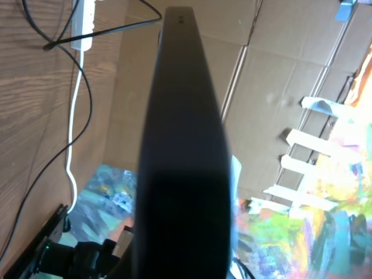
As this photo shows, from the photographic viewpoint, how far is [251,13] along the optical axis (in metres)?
0.895

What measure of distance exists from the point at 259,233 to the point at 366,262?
0.552 metres

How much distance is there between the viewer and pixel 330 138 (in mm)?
1055

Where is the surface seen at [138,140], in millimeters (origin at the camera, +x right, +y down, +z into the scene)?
(-199, 2, 1038)

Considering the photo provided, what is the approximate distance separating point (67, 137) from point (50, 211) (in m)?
0.191

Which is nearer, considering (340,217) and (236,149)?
(236,149)

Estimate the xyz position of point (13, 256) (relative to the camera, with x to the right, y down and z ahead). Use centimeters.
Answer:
(-33.2, 22.5, 45.4)

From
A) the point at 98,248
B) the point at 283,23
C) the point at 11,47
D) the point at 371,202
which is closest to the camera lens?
the point at 11,47

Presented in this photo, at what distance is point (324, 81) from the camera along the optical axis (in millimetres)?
980

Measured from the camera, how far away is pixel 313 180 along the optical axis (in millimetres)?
1118

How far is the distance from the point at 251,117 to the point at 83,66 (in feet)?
2.187

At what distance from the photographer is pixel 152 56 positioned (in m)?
0.932

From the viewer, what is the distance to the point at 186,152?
0.169 feet

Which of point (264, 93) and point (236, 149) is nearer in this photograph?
point (264, 93)

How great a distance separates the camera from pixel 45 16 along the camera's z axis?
380mm

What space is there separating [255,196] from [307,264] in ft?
1.609

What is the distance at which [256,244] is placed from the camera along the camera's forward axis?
123.2cm

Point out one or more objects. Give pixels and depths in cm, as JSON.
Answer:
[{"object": "phone", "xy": [183, 155], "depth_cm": 5.1}]
